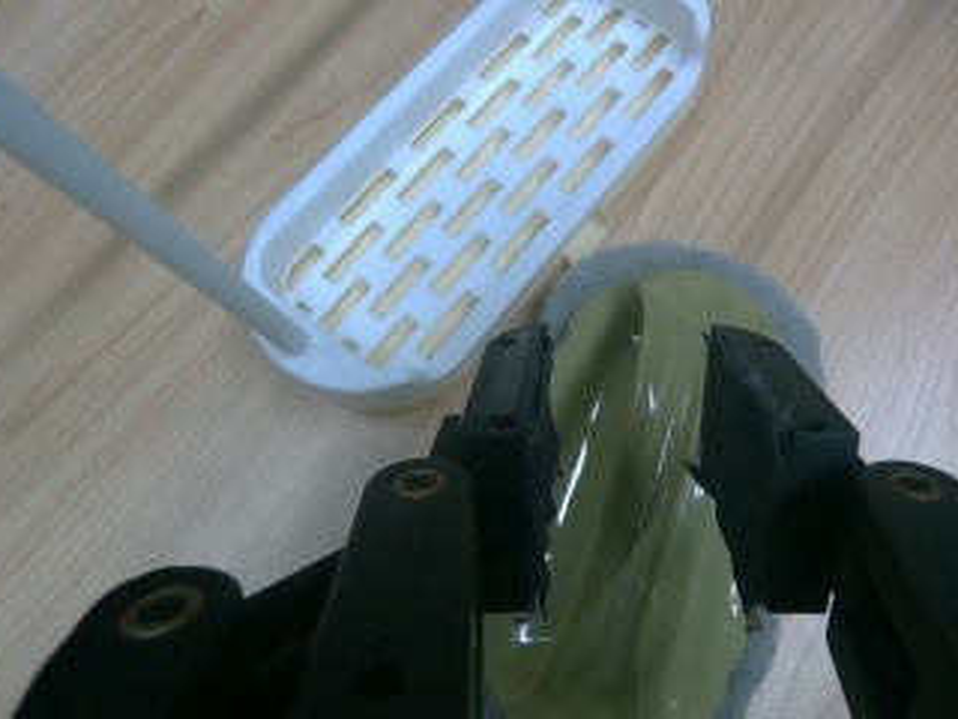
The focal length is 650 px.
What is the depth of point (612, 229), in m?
0.203
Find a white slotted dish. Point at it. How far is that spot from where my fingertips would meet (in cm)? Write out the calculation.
Where the fingertips would meet: pixel (624, 403), depth ≈ 11.4 cm
White slotted dish: pixel (417, 232), depth ≈ 19.1 cm
Ahead = object depth − fingertip depth = 19.1 − 11.4 = 7.7 cm
Right of the fingertips ≈ -5.4 cm
Down from the fingertips ≈ -4.5 cm
Straight-line distance = √(ahead² + right² + down²) = √(7.7² + (-5.4)² + (-4.5)²) = 10.4 cm
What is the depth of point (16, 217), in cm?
20.6
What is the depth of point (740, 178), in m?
0.208
